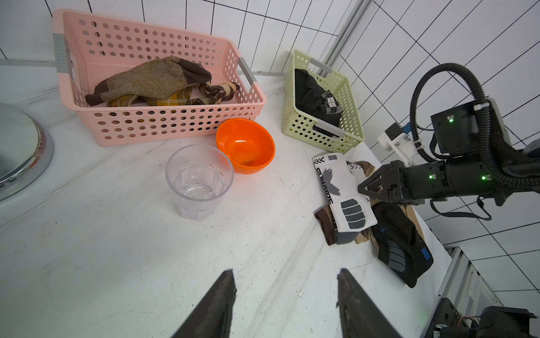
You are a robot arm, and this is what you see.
Input: How far away does point x=372, y=283 sit from the point where this was shot, in centimeters?
Output: roughly 37.8 cm
Input: How far away does the green basket at x=321, y=132 sit from the point where this was shot, in centimeters?
Output: roughly 47.3 cm
Input: How far away does the orange bowl at x=245, y=146 sit from the point where this was shot, in centimeters?
Output: roughly 39.3 cm
Input: How far away does point x=114, y=186 sit from the point where this was shot, in centimeters?
Output: roughly 27.3 cm
Input: How far away does point x=230, y=31 sit from the point where this was shot, in centimeters?
Output: roughly 48.1 cm
Input: How far away does point x=301, y=264 sit from the point where this was shot, in centimeters?
Output: roughly 33.5 cm
Input: Depth to point x=288, y=101, please. (Unit: centimeters)
Output: roughly 49.1 cm
Input: Which of these two is further from the camera: point x=90, y=173, point x=118, y=318?
Output: point x=90, y=173
